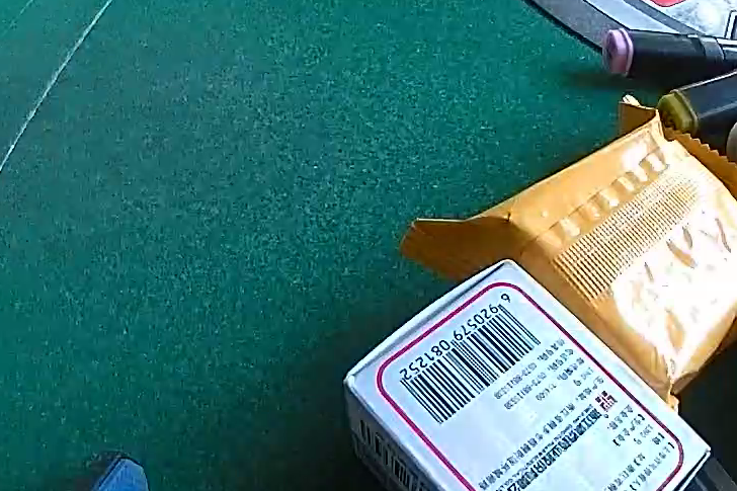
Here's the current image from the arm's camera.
Which direction must the white barcode box at pixel (496, 418) be moved, horizontally, to be centred in the photograph? Return JSON.
=> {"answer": "left"}
From the white barcode box at pixel (496, 418) to the barcode label at pixel (485, 349): what is the 3D move in camera-relative left/right, up/down and forward/back? Answer in cm. Use signs: + is right and up and forward. Return JSON.
=> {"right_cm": -0.1, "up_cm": 1.0, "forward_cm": 0.5}
